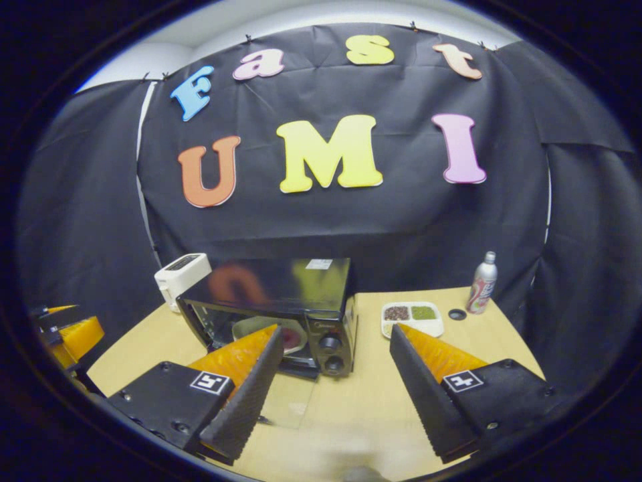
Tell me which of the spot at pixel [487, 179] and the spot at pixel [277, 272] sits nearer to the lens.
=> spot at pixel [277, 272]
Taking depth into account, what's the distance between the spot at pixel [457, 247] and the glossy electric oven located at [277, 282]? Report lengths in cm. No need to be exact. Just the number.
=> 59
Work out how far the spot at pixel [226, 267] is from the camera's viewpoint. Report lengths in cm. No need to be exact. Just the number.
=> 49
